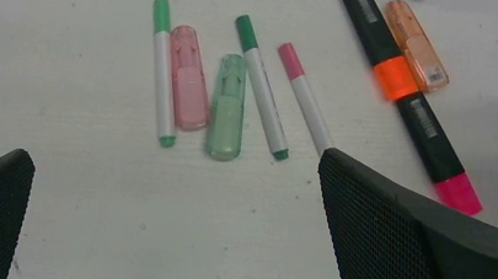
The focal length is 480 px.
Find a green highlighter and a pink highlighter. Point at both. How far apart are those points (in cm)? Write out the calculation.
Green highlighter: at (223, 139), depth ≈ 37.1 cm
Pink highlighter: at (191, 98), depth ≈ 37.7 cm
Gap in the image plane ≈ 4.0 cm
Depth gap = 37.7 - 37.1 = 0.6 cm
Total distance = √(gap in the image plane² + depth gap²) = √(4.0² + 0.6²) = 4.0 cm
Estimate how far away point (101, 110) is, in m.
0.38
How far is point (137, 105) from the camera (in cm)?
38.6
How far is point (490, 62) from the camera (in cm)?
41.7
